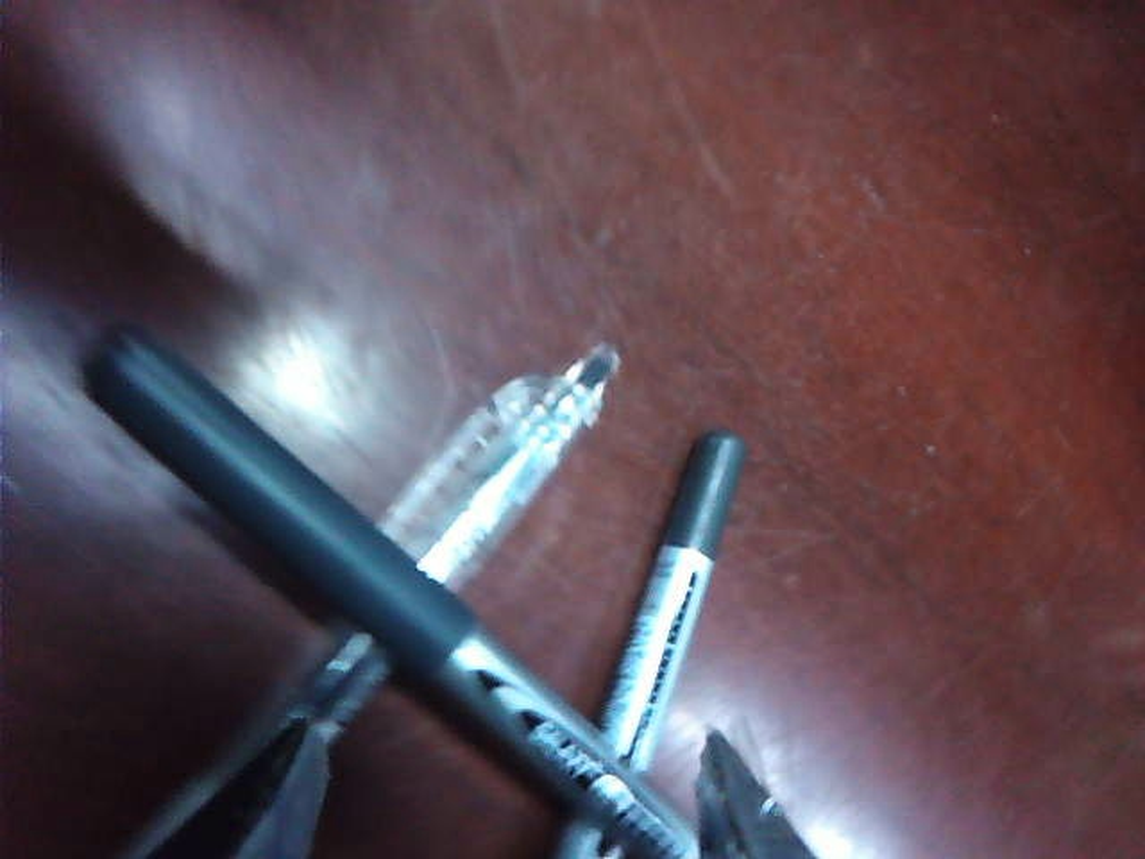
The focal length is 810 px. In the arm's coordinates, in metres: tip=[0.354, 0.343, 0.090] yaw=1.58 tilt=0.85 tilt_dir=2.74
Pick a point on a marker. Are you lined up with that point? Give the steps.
Marker: at (340, 571)
Where the gripper would land, going straight down: (475, 727)
Error right in the image ~ -0.019 m
Error up in the image ~ 0.020 m
Image right, in the arm's axes = (cos(yaw), sin(yaw)) = (cos(1.58), sin(1.58)) = (-0.009, 1.000)
Image up, in the arm's axes = (-sin(yaw), cos(yaw)) = (-1.000, -0.009)
Move = error right * image right + error up * image up = -0.019 * (-0.009, 1.000) + 0.020 * (-1.000, -0.009) = (-0.020, -0.019) m
New position = tip + move = (0.354, 0.343) + (-0.020, -0.019) = (0.334, 0.324) m
Length of the move = sqrt((-0.020)**2 + (-0.019)**2) = 0.028 m
Lined up (within 0.02 m)? 0.028 >= 0.02, so no
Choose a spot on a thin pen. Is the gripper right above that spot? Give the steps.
Thin pen: at (670, 607)
Where the gripper would land, going straight down: (475, 727)
Error right in the image ~ 0.036 m
Error up in the image ~ 0.017 m
Image right, in the arm's axes = (cos(yaw), sin(yaw)) = (cos(1.58), sin(1.58)) = (-0.009, 1.000)
Image up, in the arm's axes = (-sin(yaw), cos(yaw)) = (-1.000, -0.009)
Move = error right * image right + error up * image up = 0.036 * (-0.009, 1.000) + 0.017 * (-1.000, -0.009) = (-0.017, 0.036) m
New position = tip + move = (0.354, 0.343) + (-0.017, 0.036) = (0.337, 0.379) m
Length of the move = sqrt((-0.017)**2 + 0.036**2) = 0.040 m
Lined up (within 0.02 m)? 0.040 >= 0.02, so no
